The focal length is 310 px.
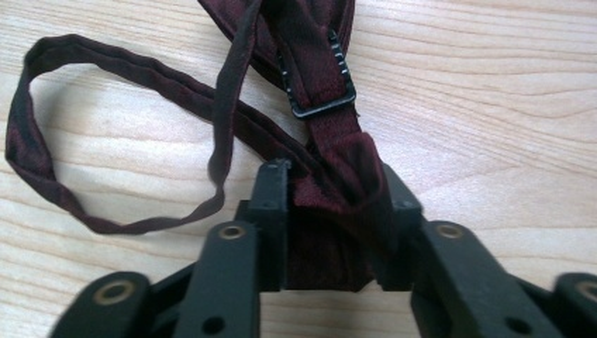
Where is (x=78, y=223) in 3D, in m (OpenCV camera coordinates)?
(-0.081, 0.020, 0.112)

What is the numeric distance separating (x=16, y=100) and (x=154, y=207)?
0.055 m

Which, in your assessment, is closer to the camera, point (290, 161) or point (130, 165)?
point (290, 161)

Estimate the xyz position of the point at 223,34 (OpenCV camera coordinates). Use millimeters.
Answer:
(-30, -55, 124)

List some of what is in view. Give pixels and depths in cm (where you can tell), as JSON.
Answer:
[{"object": "bow tie", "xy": [331, 134]}, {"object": "black slider buckle", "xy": [320, 97], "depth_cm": 9.0}, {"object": "strap", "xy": [127, 66], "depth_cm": 12.0}]

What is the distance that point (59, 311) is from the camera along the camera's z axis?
0.107m

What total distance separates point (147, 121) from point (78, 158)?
0.096 ft

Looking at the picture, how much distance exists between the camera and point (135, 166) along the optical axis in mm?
115

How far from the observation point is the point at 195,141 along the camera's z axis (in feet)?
0.383

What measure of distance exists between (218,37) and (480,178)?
0.116m

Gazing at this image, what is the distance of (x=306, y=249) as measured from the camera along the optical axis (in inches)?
3.44

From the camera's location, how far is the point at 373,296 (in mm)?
106

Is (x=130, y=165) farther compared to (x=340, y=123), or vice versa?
(x=130, y=165)

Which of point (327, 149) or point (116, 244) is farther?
point (116, 244)

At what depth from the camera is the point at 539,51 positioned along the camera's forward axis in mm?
121

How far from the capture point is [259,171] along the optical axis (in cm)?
8.7

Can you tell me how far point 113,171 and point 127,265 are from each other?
0.035 meters

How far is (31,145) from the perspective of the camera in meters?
0.110
